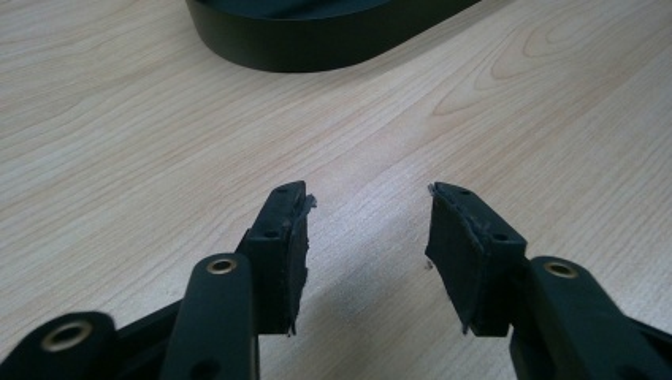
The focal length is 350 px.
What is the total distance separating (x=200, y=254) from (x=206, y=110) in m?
0.082

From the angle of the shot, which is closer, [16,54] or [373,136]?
[373,136]

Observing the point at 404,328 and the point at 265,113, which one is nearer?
the point at 404,328

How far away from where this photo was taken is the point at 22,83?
196mm

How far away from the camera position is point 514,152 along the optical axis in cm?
15.5

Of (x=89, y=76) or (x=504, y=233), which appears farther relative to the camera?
(x=89, y=76)

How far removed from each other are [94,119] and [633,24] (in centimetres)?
31.4

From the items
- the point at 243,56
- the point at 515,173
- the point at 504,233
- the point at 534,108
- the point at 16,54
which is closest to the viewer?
the point at 504,233

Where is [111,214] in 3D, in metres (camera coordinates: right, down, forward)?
(-0.094, 0.010, 0.143)

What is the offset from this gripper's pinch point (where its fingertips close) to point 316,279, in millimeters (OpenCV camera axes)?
(-17, 25, 11)

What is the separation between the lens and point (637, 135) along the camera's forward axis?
0.158 m

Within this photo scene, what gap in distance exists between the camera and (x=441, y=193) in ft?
0.309

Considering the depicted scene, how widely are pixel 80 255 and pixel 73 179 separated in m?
0.042

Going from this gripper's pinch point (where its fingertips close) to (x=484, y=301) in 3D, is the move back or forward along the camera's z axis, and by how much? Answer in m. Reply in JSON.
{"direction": "back", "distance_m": 0.040}

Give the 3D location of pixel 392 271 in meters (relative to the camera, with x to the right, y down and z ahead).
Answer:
(0.020, 0.030, 0.125)

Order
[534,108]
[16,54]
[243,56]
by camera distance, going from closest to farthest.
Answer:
[534,108]
[243,56]
[16,54]

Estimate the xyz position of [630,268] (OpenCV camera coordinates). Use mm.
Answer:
(106, 28, 123)

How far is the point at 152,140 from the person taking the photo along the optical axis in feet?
0.547

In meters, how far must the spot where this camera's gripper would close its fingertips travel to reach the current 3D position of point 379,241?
0.024

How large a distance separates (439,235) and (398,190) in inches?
2.01

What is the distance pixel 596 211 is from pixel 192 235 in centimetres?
16.1

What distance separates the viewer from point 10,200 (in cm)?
14.9

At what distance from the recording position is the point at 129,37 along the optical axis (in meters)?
0.220

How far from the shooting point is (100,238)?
0.137 metres

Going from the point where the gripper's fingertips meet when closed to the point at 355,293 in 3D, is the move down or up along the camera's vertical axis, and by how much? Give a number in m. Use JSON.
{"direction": "down", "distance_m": 0.029}

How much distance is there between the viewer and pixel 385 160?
155 mm

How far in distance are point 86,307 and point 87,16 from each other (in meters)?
0.216
